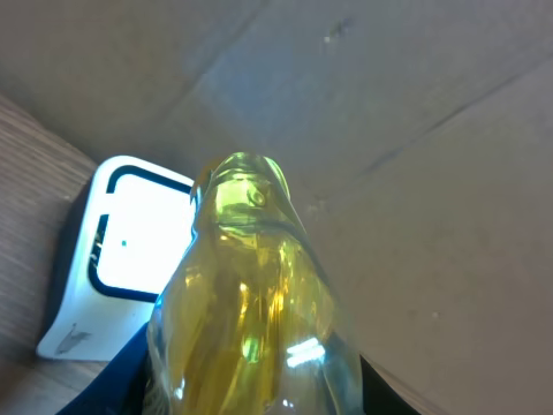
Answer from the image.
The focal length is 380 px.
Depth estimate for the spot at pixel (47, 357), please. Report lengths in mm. 225 millimeters
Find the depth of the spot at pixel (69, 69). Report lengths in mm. 284 millimeters
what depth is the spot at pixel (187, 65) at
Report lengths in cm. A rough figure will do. 27 centimeters
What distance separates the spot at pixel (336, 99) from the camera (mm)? 266 millimeters
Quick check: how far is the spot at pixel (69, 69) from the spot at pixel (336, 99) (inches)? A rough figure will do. 8 inches
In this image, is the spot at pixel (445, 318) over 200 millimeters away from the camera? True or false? True
